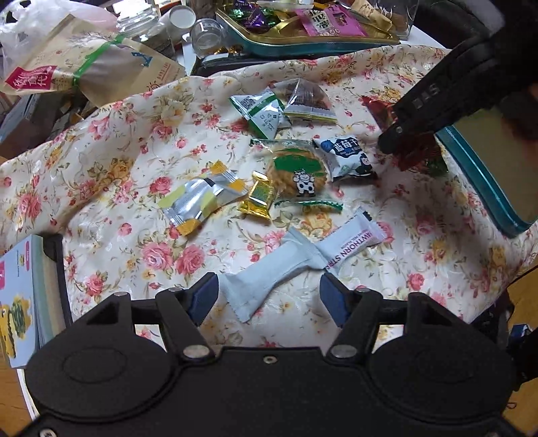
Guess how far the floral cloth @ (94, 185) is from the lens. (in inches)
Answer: 8.3 inches
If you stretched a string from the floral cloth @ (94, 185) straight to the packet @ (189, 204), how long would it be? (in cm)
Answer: 11.5 centimeters
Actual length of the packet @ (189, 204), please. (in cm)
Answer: 7.3 centimeters
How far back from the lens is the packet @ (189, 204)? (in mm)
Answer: 207 millimeters
